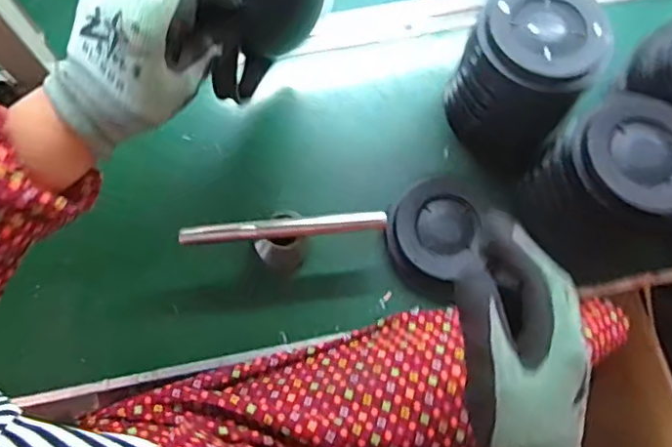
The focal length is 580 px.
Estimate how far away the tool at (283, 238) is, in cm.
56.3
